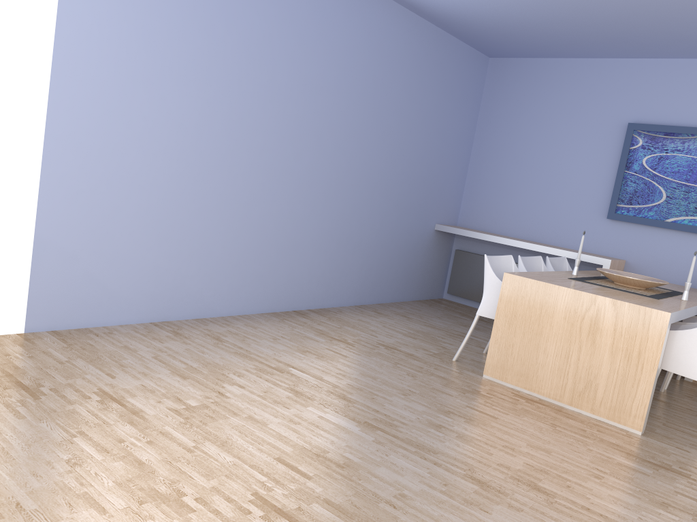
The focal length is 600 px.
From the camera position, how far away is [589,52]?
18.7 ft

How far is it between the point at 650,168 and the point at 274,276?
3.53 meters

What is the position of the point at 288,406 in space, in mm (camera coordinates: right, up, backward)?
(-295, -714, -2954)

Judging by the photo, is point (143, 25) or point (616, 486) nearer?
point (616, 486)

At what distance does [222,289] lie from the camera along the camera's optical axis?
14.4ft

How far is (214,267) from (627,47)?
4056 millimetres

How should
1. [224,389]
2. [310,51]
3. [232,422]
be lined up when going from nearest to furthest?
[232,422], [224,389], [310,51]

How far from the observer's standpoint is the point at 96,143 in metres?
3.44

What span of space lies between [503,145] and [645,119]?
1.40 meters

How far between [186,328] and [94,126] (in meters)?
1.39

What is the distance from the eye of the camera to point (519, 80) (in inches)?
249

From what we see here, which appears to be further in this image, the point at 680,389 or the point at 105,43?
the point at 680,389

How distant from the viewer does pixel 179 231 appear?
399 cm

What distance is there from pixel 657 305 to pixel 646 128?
259 cm

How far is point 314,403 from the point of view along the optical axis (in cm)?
306

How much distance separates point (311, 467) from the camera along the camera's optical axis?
7.80ft

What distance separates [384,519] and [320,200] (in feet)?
10.6

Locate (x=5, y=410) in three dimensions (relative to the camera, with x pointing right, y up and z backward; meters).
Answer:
(-1.37, -0.60, -2.41)

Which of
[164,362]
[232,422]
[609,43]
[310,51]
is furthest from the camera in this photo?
[609,43]

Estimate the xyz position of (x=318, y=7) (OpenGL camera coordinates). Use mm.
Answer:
(-226, 1896, -4503)

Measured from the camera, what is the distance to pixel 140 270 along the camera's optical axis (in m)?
3.83

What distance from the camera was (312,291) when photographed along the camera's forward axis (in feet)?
16.9

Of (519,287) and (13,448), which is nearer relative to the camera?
(13,448)
